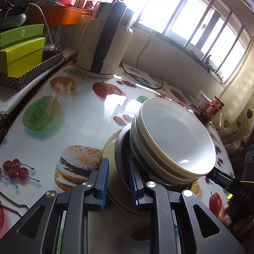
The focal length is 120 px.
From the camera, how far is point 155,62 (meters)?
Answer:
0.547 m
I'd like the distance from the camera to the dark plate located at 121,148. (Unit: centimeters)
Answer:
12.5 cm
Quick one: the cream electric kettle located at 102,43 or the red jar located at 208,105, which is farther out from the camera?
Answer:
the red jar
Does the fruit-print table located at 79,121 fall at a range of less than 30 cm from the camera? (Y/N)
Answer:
Y
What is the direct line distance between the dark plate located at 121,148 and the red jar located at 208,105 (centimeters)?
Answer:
54.1 cm
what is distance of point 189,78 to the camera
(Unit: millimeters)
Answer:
594 mm
